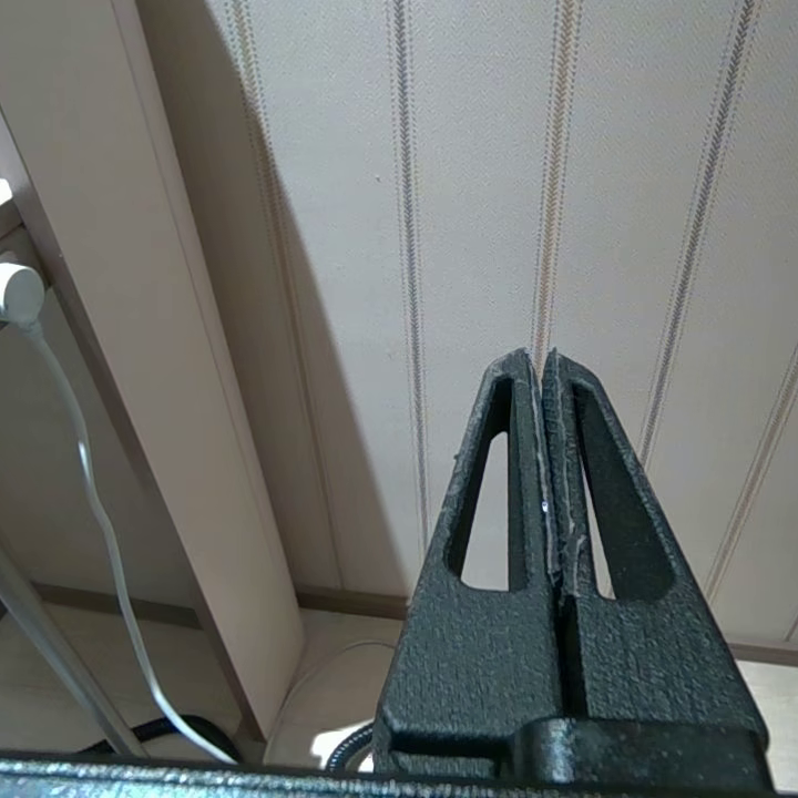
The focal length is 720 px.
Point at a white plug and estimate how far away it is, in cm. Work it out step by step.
Location: (13, 289)
Edge pixels: (3, 321), (20, 264)
Size in pixels = √((20 - 3)² + (321 - 264)²) = 59 px
Actual size ≈ 3.4 cm
Depth = focal length · actual size / size in pixels = 720 · 3.4 / 59 = 41.5 cm
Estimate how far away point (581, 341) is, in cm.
64.4
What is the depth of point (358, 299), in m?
0.658
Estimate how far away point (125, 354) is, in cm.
51.0
